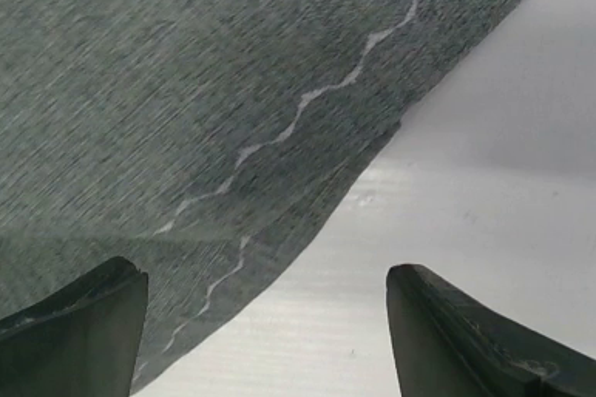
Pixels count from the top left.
Does reaching the cloth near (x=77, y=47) mean moving the hand left or right?
=> Pretty sure it's left.
How far forward along the gripper's pointing direction does the cloth sit relative to the gripper's fingertips? Round it.
=> Looks like 5 centimetres.
